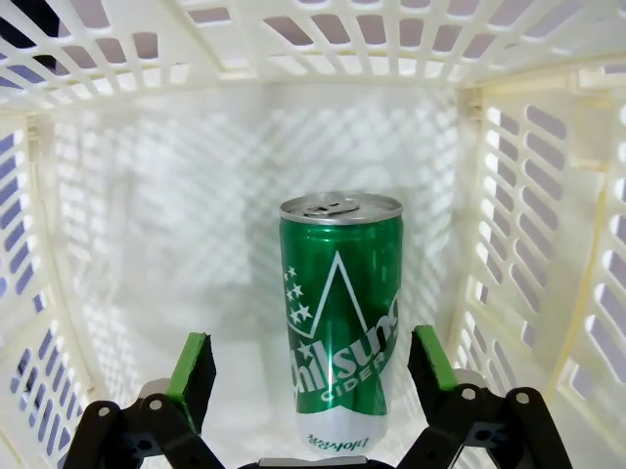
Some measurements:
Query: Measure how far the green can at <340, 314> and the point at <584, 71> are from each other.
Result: 13 cm.
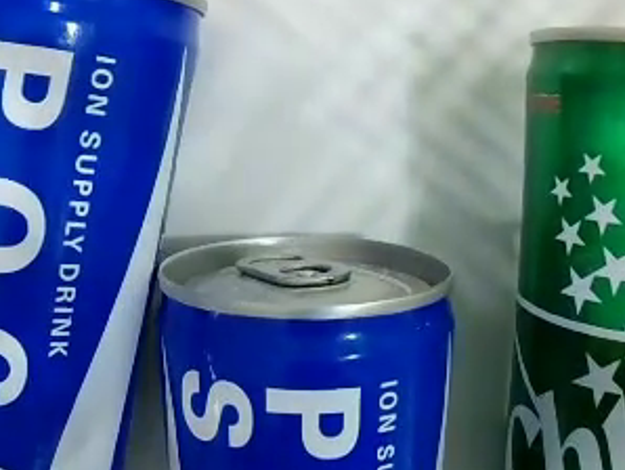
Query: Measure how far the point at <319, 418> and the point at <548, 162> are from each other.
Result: 6 cm.
